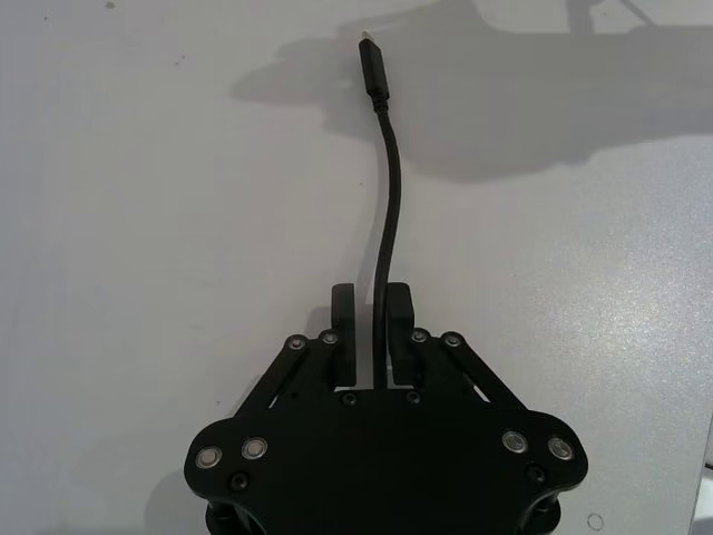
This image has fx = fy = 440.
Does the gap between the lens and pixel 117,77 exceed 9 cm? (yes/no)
yes
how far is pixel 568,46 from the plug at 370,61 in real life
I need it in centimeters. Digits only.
9.4
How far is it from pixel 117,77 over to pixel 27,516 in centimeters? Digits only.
19.1
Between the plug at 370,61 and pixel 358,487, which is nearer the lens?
pixel 358,487
